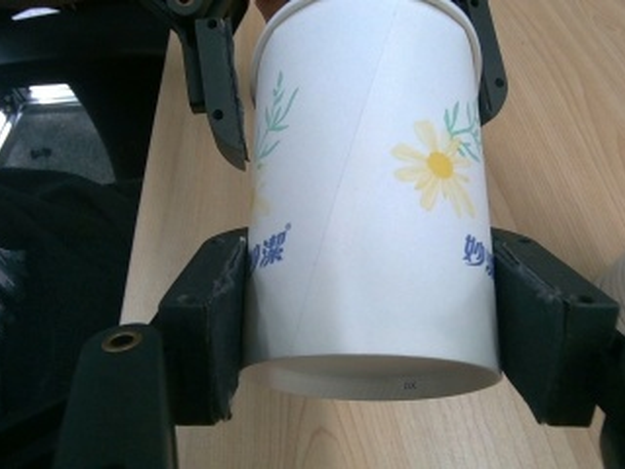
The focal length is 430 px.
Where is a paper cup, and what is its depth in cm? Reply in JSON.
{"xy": [370, 307], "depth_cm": 6.9}
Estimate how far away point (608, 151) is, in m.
0.294
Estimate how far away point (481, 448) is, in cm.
19.0
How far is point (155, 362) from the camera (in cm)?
6.1
